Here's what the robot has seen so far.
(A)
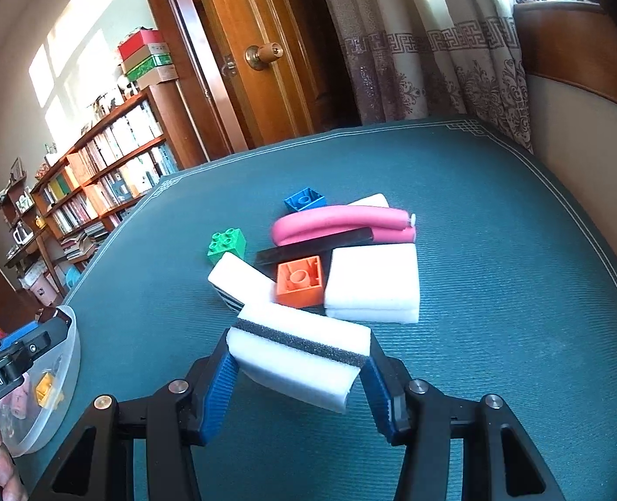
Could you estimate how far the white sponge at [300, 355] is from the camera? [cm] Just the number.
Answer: 9.0
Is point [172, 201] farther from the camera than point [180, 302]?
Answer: yep
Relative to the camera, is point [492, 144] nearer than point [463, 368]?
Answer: nope
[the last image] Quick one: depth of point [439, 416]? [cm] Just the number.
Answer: 5.8
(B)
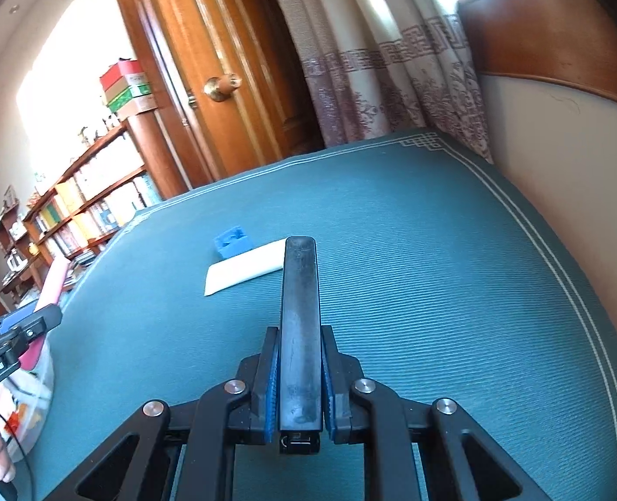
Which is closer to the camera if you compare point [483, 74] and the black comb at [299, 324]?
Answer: black comb at [299, 324]
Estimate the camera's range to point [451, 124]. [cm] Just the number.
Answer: 36.0
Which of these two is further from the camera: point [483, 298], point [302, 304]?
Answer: point [483, 298]
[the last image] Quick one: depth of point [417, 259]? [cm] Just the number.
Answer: 20.2
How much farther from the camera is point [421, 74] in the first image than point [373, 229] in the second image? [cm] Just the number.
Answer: 20.4
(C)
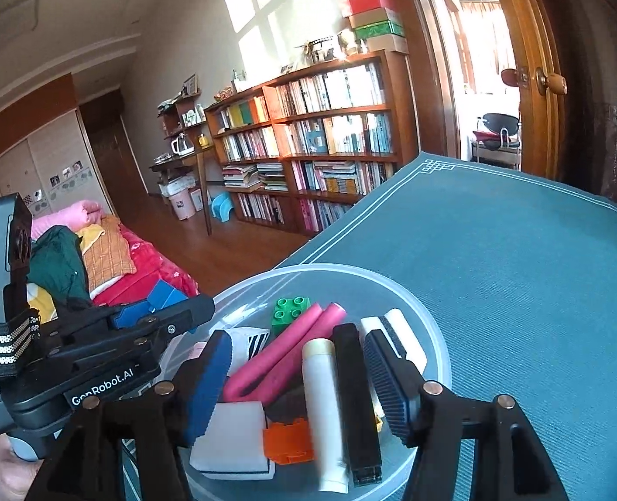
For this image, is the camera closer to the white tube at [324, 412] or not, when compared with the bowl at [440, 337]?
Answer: yep
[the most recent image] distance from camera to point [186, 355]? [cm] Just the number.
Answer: 20.8
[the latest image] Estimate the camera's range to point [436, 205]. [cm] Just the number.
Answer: 37.4
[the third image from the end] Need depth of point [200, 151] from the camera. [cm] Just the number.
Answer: 126.9
